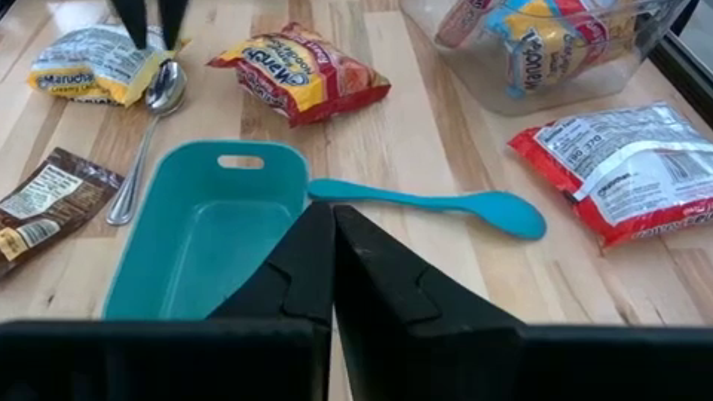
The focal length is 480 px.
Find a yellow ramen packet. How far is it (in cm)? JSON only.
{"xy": [91, 67], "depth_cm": 45.3}
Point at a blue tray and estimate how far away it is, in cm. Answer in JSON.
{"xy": [220, 211], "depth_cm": 36.8}
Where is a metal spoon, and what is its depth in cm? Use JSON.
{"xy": [167, 86], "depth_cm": 46.0}
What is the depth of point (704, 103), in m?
0.415
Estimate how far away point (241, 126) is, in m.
0.442
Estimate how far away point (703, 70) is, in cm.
43.7
